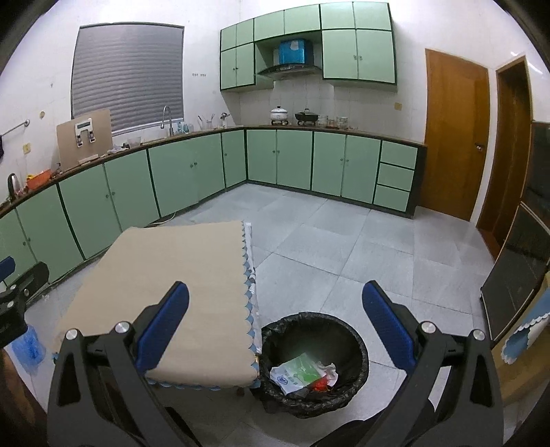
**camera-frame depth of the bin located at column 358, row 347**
52cm

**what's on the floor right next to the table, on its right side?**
a round black basket

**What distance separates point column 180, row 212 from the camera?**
202cm

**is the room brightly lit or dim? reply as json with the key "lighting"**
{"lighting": "bright"}

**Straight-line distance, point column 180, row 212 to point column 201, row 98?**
152cm

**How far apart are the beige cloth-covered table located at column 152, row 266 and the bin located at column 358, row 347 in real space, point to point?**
67cm

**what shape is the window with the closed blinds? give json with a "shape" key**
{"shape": "rectangular"}

